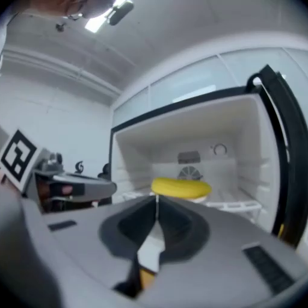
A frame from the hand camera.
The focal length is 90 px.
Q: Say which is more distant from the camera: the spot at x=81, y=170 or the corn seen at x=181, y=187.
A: the spot at x=81, y=170
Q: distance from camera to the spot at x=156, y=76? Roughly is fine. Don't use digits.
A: one hundred thirteen centimetres
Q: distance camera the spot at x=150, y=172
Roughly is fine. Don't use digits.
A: forty centimetres
